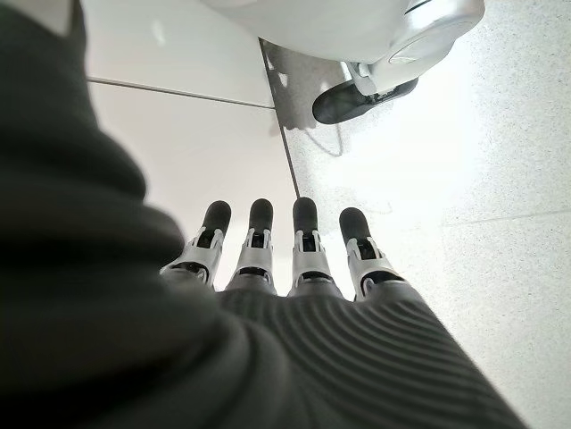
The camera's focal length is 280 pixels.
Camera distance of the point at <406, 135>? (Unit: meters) It's 0.567m away.
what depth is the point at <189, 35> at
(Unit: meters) Estimated at 0.321m.
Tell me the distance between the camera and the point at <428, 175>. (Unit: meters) It's 0.570m away.
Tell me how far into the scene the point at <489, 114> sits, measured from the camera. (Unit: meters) The depth is 0.509m.
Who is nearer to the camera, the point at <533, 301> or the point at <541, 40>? Looks like the point at <541, 40>.
